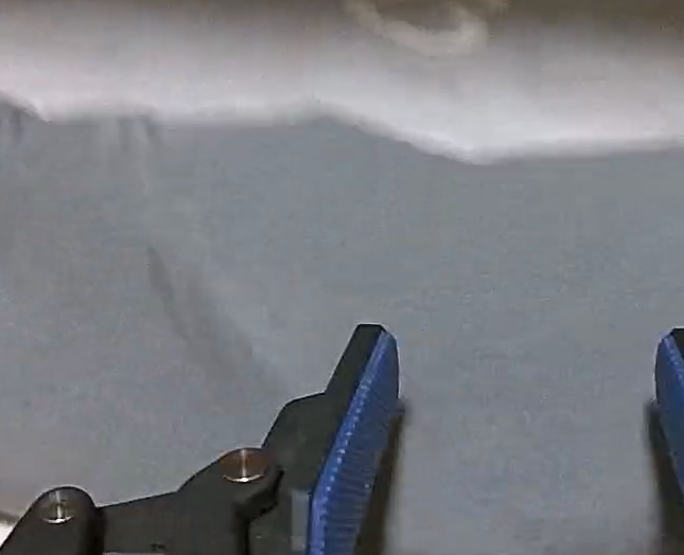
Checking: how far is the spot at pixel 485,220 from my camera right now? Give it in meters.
The distance from the camera to the spot at pixel 485,220 is 0.188 meters.

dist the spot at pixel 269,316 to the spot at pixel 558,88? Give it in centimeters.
The straight-line distance between the spot at pixel 269,316 and the spot at pixel 558,88 is 21.5 centimeters.

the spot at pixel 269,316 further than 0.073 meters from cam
Yep

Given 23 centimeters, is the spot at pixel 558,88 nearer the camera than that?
Nope

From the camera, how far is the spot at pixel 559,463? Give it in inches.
The camera is separated from the spot at pixel 559,463 by 5.3 inches.

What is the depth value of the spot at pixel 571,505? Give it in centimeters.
The spot at pixel 571,505 appears at a camera distance of 12.7 centimeters.

